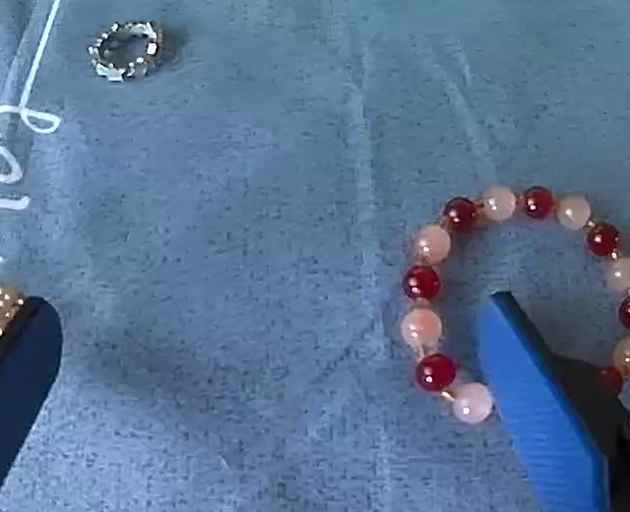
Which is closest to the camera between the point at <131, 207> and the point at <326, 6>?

Should be the point at <131, 207>.

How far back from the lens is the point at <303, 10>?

It's 17.0 cm away.

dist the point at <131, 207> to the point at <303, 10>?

That's roughly 8.0 cm.

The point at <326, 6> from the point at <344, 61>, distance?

~2.3 cm

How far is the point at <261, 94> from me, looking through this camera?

It's roughly 15.7 cm from the lens.

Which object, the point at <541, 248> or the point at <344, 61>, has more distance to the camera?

It would be the point at <344, 61>.

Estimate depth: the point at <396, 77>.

15.8 cm.

